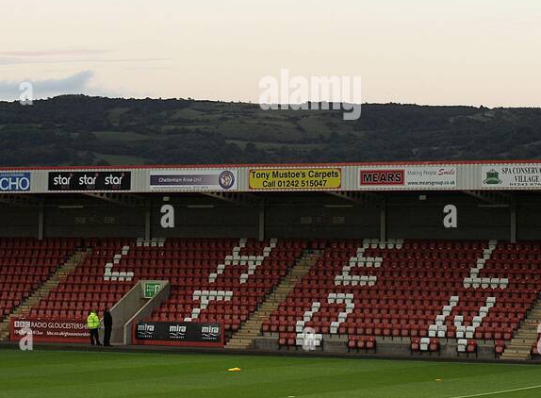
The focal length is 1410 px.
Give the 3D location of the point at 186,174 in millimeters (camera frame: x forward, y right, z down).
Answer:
(63579, -3783, -1125)

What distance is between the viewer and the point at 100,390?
3909cm

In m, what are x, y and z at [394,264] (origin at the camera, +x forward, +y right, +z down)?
(61.30, 5.38, 2.84)

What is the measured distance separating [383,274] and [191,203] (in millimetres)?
12222

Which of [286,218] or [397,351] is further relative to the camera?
[286,218]

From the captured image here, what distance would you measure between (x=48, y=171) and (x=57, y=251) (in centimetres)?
592

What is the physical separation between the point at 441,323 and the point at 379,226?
1006 cm

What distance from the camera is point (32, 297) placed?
6590cm

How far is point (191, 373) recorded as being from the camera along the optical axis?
149 ft

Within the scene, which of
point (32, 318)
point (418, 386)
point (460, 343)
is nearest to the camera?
point (418, 386)

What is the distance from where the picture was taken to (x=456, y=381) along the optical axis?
42321mm

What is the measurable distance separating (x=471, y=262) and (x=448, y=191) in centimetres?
329

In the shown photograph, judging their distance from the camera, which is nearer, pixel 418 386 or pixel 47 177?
pixel 418 386

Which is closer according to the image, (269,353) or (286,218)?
(269,353)

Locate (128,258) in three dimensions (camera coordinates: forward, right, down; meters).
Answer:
(66.96, -6.67, 2.81)

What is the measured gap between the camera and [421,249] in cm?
6233

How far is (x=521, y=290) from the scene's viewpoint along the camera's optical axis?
56730mm

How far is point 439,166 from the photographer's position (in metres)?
58.7

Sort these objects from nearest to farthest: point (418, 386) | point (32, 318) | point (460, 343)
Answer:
point (418, 386)
point (460, 343)
point (32, 318)

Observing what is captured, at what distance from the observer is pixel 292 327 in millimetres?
57744

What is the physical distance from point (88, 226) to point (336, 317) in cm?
1824

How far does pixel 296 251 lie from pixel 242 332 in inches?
290

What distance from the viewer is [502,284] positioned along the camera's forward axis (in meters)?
57.5
